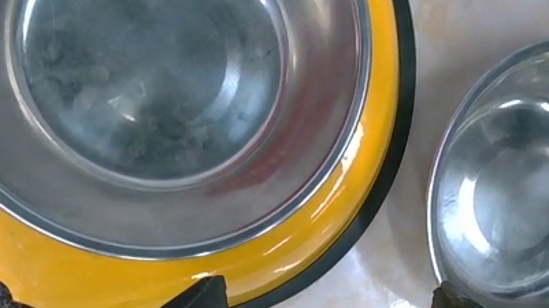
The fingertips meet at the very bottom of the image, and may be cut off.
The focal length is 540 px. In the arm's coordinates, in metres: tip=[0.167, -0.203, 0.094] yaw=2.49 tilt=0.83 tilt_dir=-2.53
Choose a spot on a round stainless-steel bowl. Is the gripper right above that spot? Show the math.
Round stainless-steel bowl: at (140, 69)
Spot straight below the gripper: (279, 264)
Gap right in the picture ≈ -0.048 m
Gap up in the picture ≈ 0.075 m
Picture right, in the arm's axes = (cos(yaw), sin(yaw)) = (cos(2.49), sin(2.49)) = (-0.795, 0.606)
Picture up, in the arm's axes = (-sin(yaw), cos(yaw)) = (-0.606, -0.795)
Move = gap right · picture right + gap up · picture up = -0.048 · (-0.795, 0.606) + 0.075 · (-0.606, -0.795) = (-0.007, -0.089) m
Target = tip + move = (0.167, -0.203) + (-0.007, -0.089) = (0.160, -0.292) m
Length of the move = √((-0.007)² + (-0.089)²) = 0.089 m
Lined up (within 0.02 m)? 0.089 ≥ 0.02, so no
